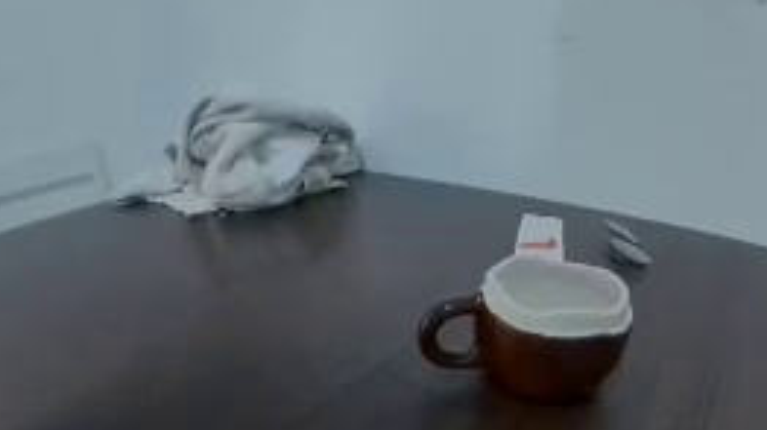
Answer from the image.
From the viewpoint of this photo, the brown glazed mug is 26cm away.
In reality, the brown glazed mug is 12cm wide.
